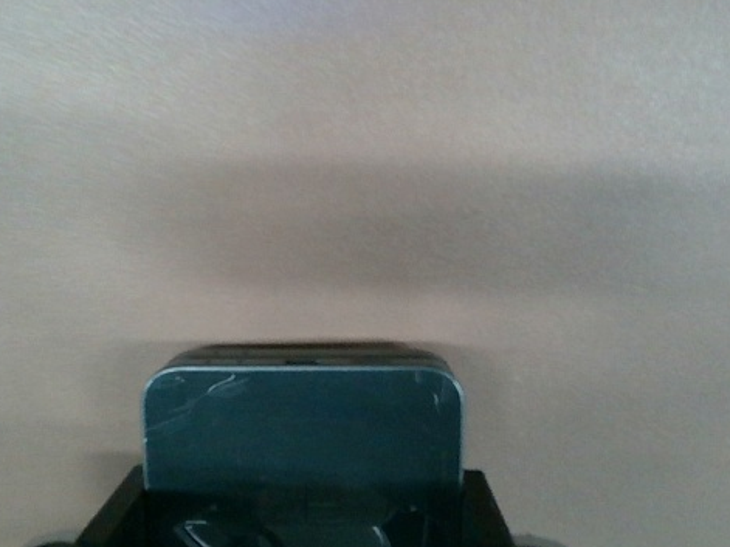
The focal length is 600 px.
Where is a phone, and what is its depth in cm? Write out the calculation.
Location: (306, 459)
Edges: (148, 493), (459, 493)
Span in the image = 459 − 148 = 311 px
Actual span ≈ 7.1 cm
Depth = focal length × actual span ÷ span in the image = 600 × 7.1 ÷ 311 = 13.7 cm
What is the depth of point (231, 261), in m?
0.14
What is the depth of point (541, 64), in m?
0.14
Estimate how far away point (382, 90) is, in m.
0.14
